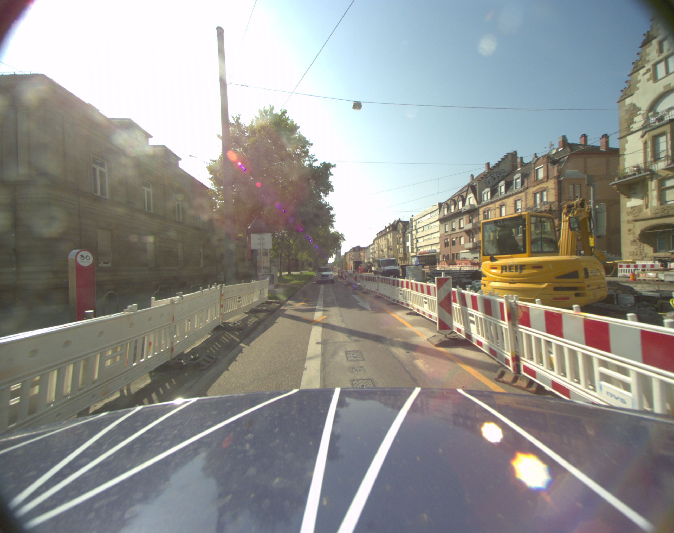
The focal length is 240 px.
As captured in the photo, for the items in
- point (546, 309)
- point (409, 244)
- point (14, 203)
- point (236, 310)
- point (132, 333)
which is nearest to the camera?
point (132, 333)

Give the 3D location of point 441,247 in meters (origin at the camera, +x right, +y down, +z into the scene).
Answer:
(24.87, -5.15, 56.99)

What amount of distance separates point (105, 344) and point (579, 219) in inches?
387

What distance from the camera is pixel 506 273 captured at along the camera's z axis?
194 inches

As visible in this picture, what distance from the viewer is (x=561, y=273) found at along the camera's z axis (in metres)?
4.29

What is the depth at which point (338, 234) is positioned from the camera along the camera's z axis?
78715mm

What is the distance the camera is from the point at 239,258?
3359cm

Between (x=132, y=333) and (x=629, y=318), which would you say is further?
(x=629, y=318)

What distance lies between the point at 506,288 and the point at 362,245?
37.6 feet

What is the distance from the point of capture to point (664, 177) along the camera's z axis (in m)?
18.7

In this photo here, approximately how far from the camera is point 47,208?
10.3 m

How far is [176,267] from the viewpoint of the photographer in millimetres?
19049

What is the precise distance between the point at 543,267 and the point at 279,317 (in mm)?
7351

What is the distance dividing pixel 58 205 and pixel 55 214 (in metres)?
0.47

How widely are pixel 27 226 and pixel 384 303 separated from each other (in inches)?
626

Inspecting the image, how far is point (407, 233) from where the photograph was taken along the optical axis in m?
78.7

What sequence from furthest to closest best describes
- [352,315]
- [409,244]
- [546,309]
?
[409,244], [352,315], [546,309]

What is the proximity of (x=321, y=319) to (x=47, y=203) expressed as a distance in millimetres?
13160

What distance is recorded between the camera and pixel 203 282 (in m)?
23.5

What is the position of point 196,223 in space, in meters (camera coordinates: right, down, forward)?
(-13.52, -4.36, 22.63)

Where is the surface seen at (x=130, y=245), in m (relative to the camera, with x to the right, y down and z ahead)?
(-12.81, -1.43, 14.56)

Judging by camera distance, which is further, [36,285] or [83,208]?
[83,208]

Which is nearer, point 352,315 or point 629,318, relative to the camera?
point 629,318
